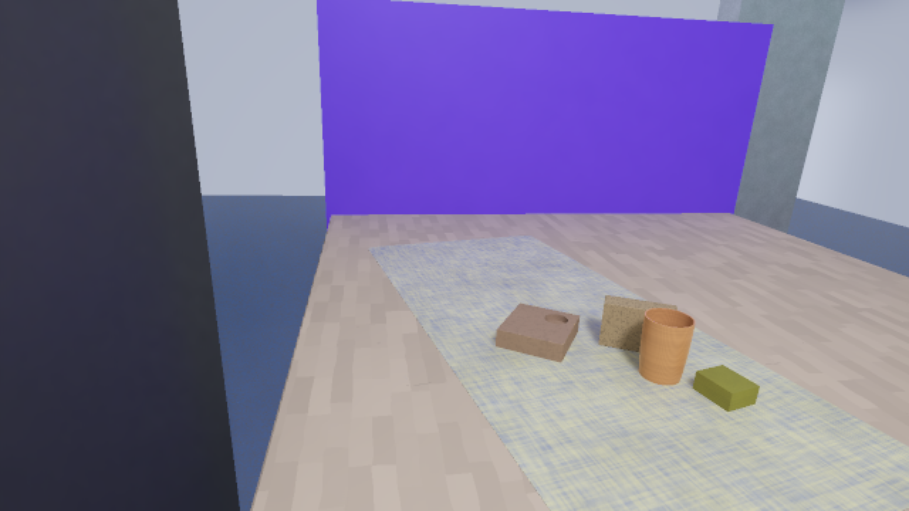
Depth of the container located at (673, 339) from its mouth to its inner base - 0.054m
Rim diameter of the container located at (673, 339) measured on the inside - 0.042m
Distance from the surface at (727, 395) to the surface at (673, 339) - 0.062m
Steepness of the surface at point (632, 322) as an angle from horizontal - 90°
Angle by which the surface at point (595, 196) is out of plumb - 0°
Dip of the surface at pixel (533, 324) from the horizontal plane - 0°
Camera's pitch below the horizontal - 18°
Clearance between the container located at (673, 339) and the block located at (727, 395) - 0.011m
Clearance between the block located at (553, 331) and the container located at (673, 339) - 0.070m
